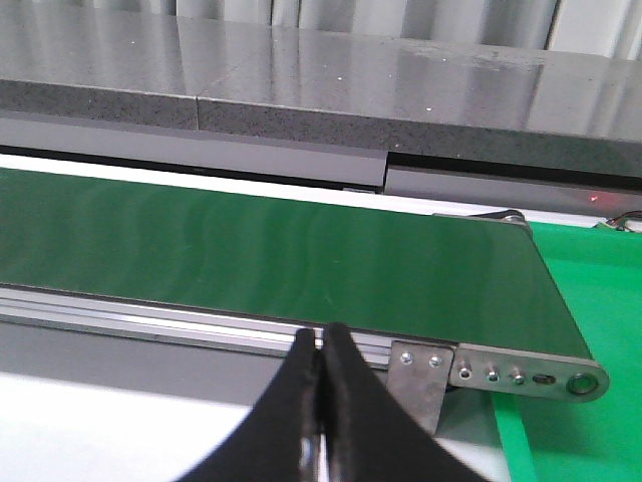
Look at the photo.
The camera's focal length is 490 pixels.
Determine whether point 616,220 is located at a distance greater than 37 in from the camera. No
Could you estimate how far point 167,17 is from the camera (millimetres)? 1026 mm
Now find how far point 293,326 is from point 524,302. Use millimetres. 145 mm
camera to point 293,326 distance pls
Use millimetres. 278 mm
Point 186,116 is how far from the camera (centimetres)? 56.3 cm
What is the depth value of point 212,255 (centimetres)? 33.1 cm
